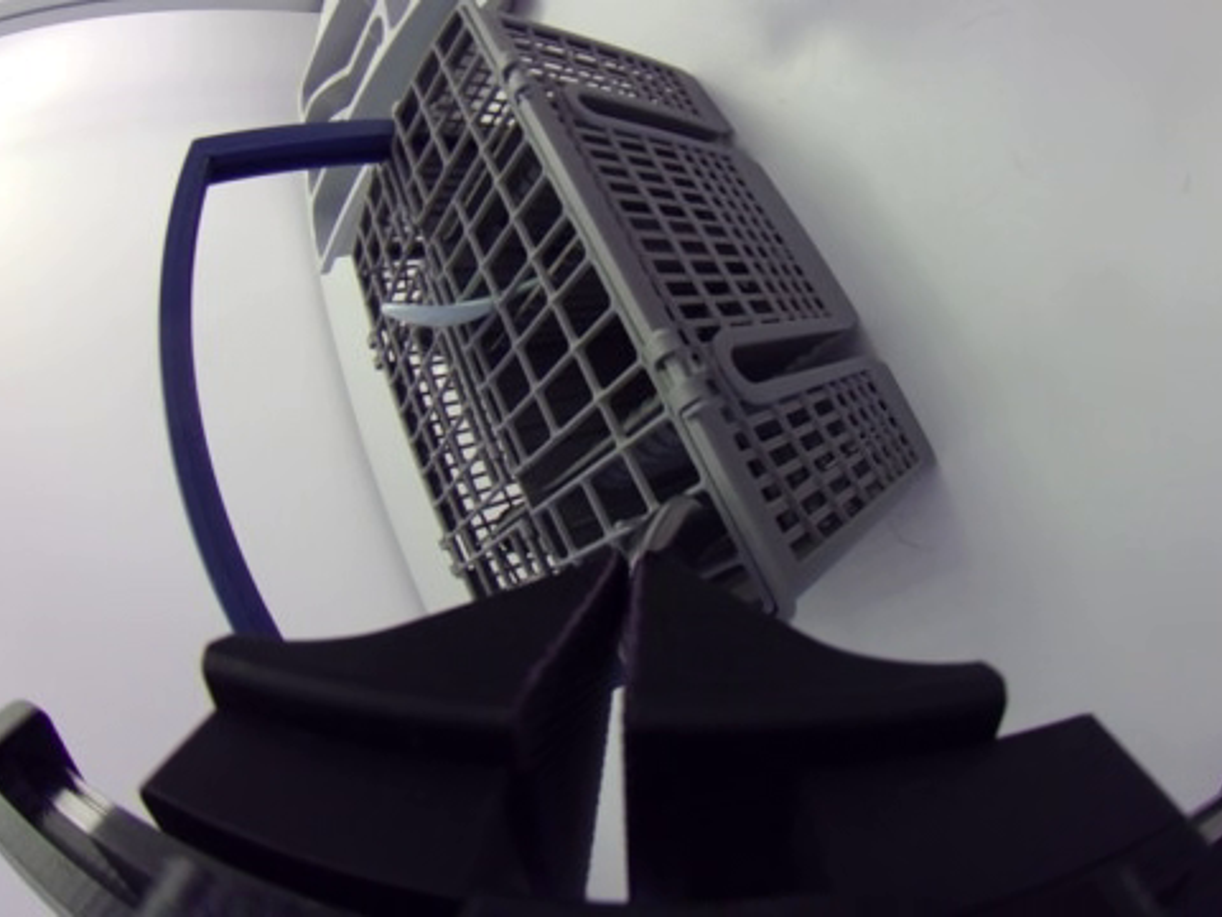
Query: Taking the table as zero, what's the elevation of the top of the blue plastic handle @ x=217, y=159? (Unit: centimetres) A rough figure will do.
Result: Its top is 21 centimeters up.
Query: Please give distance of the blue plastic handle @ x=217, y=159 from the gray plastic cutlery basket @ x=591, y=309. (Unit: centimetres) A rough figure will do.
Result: roughly 15 centimeters
